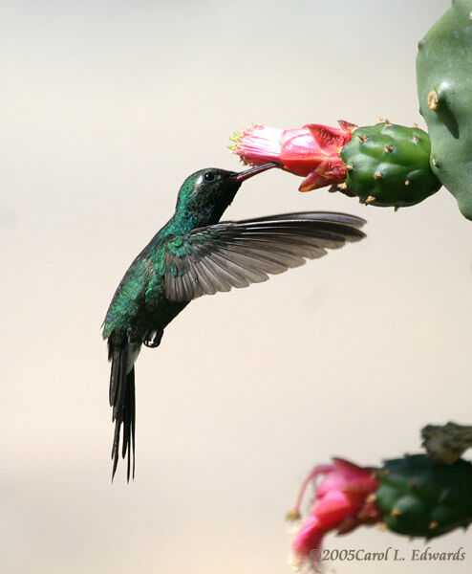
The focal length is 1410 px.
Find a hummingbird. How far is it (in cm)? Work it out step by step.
Location: (203, 273)
Endpoints: (111, 367), (274, 166)
Size in the image = sqrt((274 - 111)^2 + (367 - 166)^2) = 259 px
True size: about 6.5 cm
Depth = focal length * true size / size in the image = 1410 * 6.5 / 259 = 35.4 cm
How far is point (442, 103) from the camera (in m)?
0.303
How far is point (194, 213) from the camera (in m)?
0.361
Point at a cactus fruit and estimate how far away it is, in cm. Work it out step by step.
Location: (389, 165)
Endpoints: (341, 153), (439, 181)
Size in the image = sqrt((439 - 341)^2 + (181 - 153)^2) = 102 px
True size: about 2.3 cm
Depth = focal length * true size / size in the image = 1410 * 2.3 / 102 = 31.8 cm
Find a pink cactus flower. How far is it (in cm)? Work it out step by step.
Location: (298, 151)
Endpoints: (230, 145), (340, 157)
Size in the image = sqrt((340 - 230)^2 + (157 - 145)^2) = 111 px
True size: about 2.6 cm
Depth = focal length * true size / size in the image = 1410 * 2.6 / 111 = 33.0 cm
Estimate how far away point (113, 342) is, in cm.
38.4
